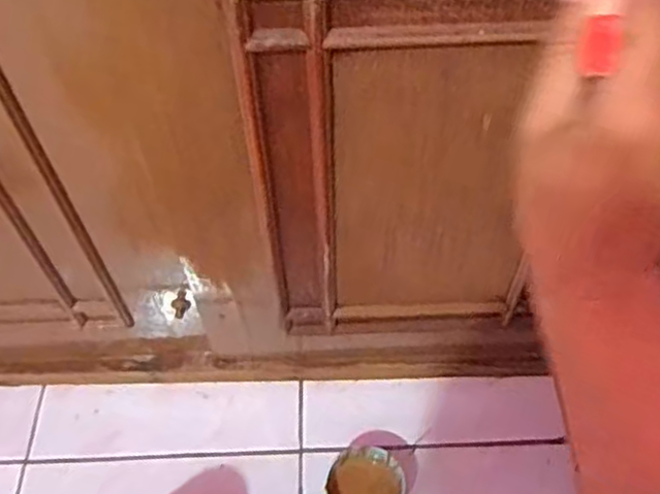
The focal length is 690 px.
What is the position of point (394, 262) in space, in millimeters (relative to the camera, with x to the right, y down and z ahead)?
(60, 15, 638)

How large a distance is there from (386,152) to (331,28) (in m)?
0.131

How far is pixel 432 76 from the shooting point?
18.22 inches

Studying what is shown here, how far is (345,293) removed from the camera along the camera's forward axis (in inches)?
26.73

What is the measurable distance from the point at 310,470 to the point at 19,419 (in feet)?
1.161

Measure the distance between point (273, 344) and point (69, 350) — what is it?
24.0 centimetres

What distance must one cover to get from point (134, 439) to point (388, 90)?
535mm

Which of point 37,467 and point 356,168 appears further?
point 37,467

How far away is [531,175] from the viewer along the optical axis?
29.9 cm

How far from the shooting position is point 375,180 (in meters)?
0.550

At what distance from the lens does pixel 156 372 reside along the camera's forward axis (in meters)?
0.822

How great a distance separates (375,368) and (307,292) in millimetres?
189

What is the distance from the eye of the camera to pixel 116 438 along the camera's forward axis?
80.0cm

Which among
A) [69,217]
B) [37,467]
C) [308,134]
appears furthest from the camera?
[37,467]

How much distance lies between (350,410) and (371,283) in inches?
8.27

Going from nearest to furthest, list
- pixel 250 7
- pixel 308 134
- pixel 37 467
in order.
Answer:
pixel 250 7 → pixel 308 134 → pixel 37 467

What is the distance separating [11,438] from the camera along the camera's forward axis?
2.654 ft

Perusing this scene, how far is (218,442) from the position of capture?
0.788 meters

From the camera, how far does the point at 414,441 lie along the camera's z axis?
0.776m

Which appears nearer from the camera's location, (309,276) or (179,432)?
(309,276)

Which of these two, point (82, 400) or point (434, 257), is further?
point (82, 400)

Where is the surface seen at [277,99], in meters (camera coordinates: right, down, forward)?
(-0.035, -0.099, 0.468)

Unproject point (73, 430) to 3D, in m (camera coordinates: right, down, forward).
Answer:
(-0.297, 0.214, 0.807)
